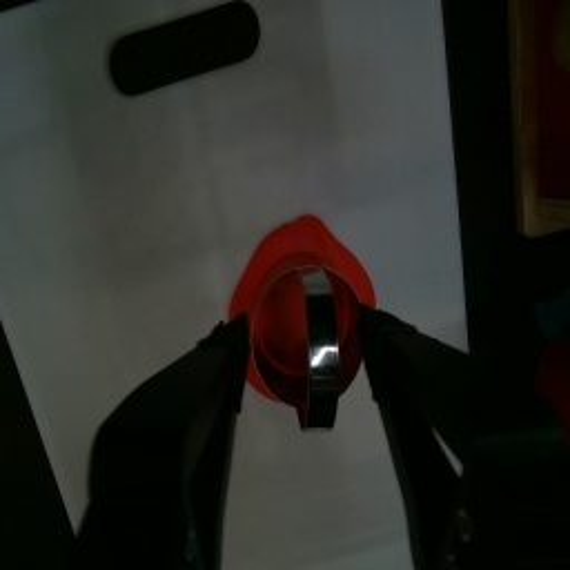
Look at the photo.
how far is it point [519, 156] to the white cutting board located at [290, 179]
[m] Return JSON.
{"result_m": 0.145}
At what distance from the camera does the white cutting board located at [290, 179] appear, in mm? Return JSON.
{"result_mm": 222}
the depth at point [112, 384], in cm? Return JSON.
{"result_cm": 24.0}
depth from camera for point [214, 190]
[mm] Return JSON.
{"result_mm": 222}
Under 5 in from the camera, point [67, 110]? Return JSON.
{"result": false}
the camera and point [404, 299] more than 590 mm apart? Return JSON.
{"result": false}
